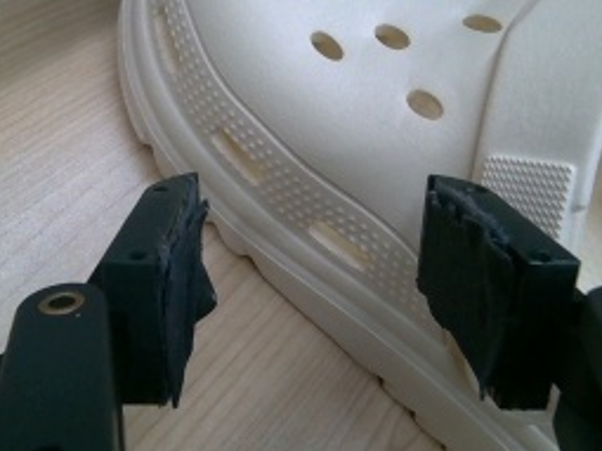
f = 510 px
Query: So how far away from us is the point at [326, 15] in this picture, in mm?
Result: 114 millimetres
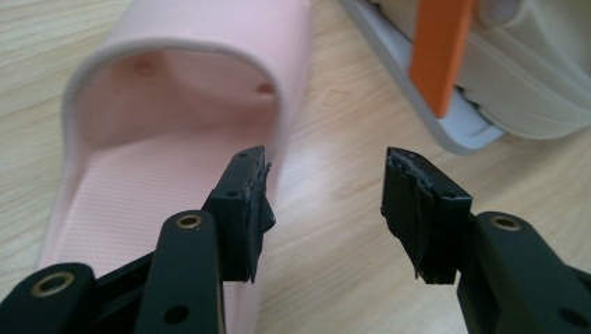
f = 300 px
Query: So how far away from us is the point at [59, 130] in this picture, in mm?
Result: 160 millimetres
